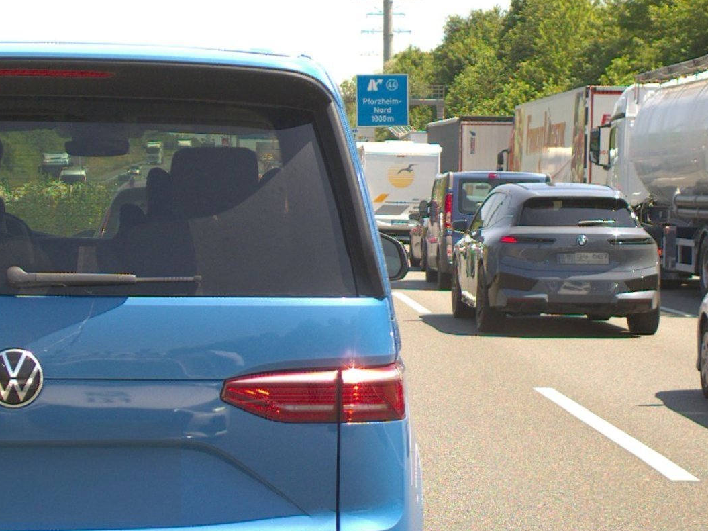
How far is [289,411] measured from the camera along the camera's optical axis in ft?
16.6

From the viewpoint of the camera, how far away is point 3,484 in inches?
196

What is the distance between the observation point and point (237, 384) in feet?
16.3

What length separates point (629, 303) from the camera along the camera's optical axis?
2505 cm

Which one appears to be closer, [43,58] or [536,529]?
[43,58]

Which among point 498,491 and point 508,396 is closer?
point 498,491

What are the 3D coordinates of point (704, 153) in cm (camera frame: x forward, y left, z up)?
(3698, -558, 178)

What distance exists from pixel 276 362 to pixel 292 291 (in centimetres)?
16

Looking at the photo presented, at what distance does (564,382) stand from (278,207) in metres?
14.0

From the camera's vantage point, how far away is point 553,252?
24973 mm

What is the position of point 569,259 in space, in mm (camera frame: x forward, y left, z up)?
(24952, -2320, 67)

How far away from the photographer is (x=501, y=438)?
14451 millimetres

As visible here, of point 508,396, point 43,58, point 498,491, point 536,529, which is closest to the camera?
point 43,58

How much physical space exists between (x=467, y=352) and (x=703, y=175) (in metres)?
16.1

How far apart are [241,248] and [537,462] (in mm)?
8370

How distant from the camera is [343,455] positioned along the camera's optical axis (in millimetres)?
5062

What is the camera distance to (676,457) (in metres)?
13.6

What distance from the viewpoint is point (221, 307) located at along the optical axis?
502 cm

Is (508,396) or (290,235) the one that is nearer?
(290,235)

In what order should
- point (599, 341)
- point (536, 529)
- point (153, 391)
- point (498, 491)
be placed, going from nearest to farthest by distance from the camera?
point (153, 391)
point (536, 529)
point (498, 491)
point (599, 341)

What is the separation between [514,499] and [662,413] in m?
5.02

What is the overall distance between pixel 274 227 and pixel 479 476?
7.57 m

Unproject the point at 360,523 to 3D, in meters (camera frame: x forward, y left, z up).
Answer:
(5.08, -0.01, -0.56)
